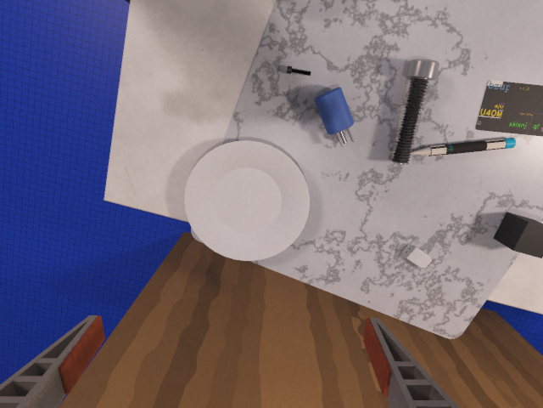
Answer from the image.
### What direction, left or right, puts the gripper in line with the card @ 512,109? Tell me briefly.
Right, no doubt.

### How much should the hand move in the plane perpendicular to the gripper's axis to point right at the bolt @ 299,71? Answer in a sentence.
Move 4.2 cm to the right and 9.2 cm up to align with the bolt @ 299,71.

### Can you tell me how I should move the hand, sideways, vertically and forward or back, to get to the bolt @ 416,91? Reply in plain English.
16.5 cm to the right, 7.2 cm up and 27.6 cm forward, relative to the hand.

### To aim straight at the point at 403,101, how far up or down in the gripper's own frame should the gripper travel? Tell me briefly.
Approximately 6.1 cm up.

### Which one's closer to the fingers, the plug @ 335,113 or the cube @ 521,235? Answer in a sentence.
The plug, it's closer.

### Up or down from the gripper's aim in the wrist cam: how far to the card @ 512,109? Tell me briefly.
5.3 cm up relative to the gripper axis.

